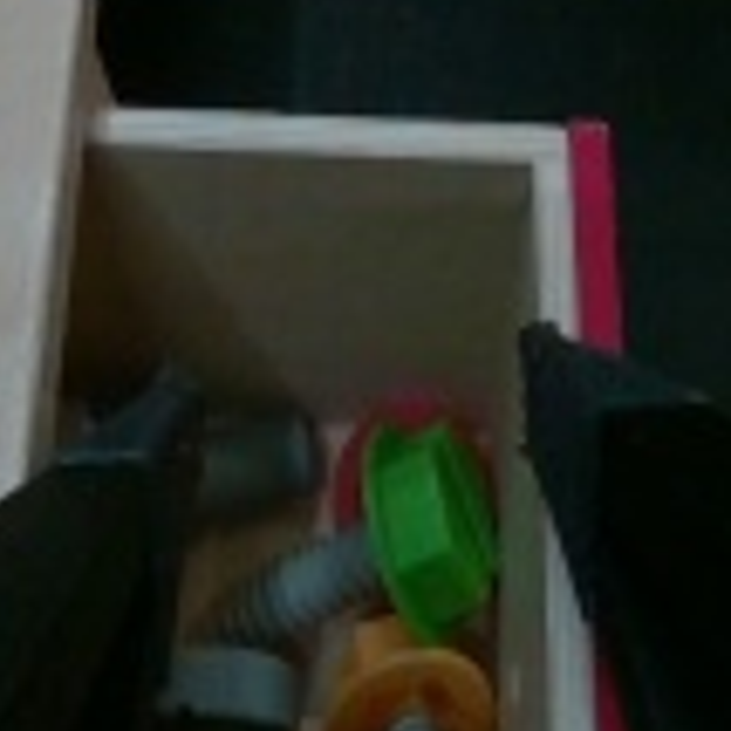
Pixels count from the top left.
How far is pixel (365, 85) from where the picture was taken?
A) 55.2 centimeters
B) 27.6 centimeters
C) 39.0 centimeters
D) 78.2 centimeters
B
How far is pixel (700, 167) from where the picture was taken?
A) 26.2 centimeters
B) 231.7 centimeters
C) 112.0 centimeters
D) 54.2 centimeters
A
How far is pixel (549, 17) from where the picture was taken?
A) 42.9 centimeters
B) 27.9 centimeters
B
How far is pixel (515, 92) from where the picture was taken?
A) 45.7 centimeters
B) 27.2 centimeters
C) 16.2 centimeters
B
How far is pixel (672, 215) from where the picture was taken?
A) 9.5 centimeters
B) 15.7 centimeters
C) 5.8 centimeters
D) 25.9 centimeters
D
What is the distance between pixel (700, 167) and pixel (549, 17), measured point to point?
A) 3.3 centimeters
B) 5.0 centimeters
B
